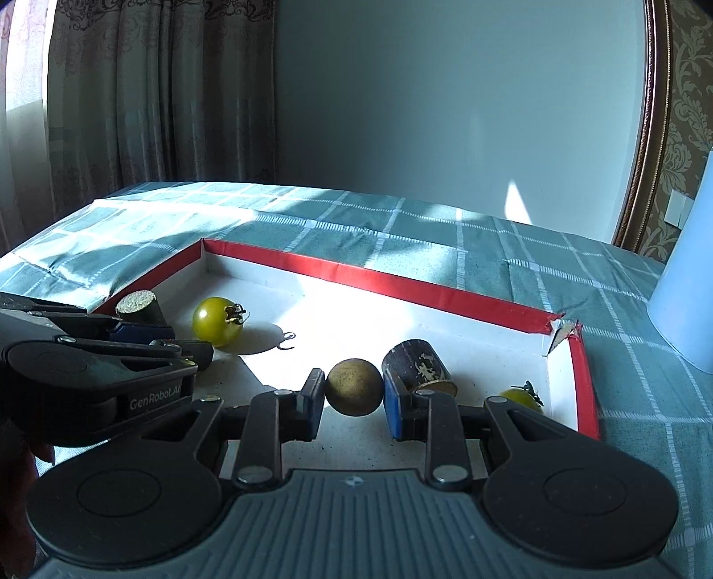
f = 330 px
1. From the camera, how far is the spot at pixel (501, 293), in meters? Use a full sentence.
The spot at pixel (501, 293) appears at a camera distance of 0.29m.
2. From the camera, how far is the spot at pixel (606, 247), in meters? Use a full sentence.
The spot at pixel (606, 247) appears at a camera distance of 0.44m.
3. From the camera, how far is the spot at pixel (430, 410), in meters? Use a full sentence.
The spot at pixel (430, 410) appears at a camera distance of 0.08m.
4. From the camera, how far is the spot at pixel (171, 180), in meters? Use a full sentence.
The spot at pixel (171, 180) appears at a camera distance of 0.90m.
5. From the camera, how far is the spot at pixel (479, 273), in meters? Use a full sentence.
The spot at pixel (479, 273) appears at a camera distance of 0.32m.
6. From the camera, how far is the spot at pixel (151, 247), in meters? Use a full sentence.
The spot at pixel (151, 247) appears at a camera distance of 0.34m.
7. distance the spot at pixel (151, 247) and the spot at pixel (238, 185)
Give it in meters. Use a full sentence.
The segment joining the spot at pixel (151, 247) and the spot at pixel (238, 185) has a length of 0.26m.
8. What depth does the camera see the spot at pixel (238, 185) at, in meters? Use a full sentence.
From where the picture was taken, the spot at pixel (238, 185) is about 0.55m away.
